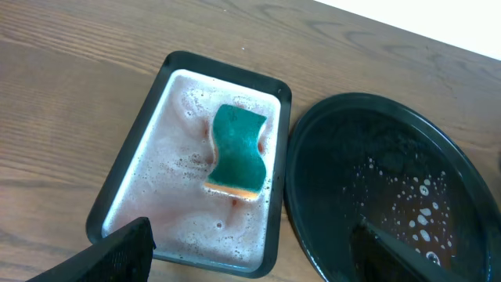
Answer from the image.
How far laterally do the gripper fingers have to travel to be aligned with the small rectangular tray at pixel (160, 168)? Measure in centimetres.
left: 10.9 cm
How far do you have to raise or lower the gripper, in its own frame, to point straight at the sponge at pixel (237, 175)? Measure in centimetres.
down: 9.6 cm
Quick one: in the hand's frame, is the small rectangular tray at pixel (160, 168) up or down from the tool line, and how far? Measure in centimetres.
down: 9.0 cm
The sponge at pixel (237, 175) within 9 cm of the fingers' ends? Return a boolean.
false
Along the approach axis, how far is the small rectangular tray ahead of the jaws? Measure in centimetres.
18.6 cm
